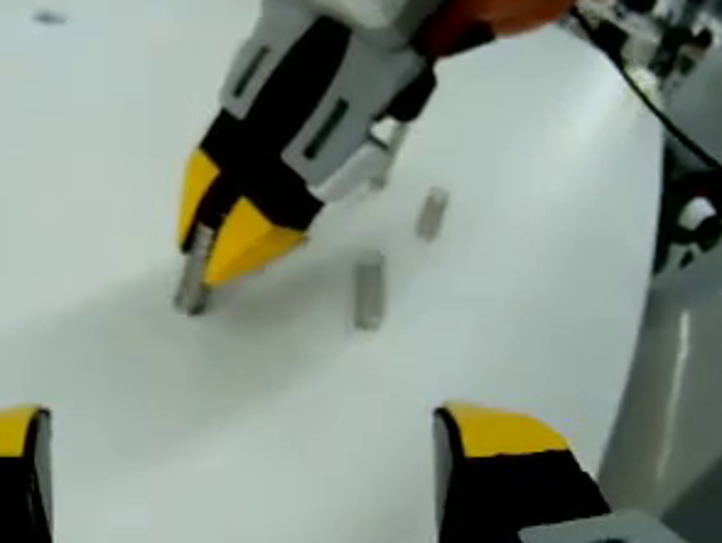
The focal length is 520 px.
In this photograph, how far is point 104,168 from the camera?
0.974 feet

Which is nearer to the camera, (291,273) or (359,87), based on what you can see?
(359,87)

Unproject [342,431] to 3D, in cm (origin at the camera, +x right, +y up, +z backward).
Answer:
(-0.6, -7.6, -24.2)

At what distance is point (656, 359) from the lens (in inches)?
15.41

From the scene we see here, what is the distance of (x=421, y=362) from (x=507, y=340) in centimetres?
7.3

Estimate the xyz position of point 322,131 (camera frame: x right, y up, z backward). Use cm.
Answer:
(-1.4, 5.3, -19.1)

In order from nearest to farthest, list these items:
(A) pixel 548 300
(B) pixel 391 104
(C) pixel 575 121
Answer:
(B) pixel 391 104 → (A) pixel 548 300 → (C) pixel 575 121

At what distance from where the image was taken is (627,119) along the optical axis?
92.7 cm

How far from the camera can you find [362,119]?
18.4 centimetres

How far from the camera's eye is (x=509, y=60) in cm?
87.8

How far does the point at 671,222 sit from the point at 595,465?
97.0cm

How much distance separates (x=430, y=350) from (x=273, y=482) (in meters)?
0.126

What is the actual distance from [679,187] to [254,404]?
1195 mm

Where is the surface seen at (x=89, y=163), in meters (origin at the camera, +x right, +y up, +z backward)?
(-0.171, 0.066, -0.294)

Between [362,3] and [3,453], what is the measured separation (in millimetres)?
153

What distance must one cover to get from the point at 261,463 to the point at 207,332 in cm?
7.2

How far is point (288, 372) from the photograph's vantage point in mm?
253

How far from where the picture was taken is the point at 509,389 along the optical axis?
30.2 cm

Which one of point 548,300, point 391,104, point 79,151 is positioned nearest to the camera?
point 391,104

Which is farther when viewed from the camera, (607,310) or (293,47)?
(607,310)

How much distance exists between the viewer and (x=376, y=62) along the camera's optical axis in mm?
180

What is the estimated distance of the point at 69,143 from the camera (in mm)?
298

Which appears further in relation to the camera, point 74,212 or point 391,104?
point 74,212
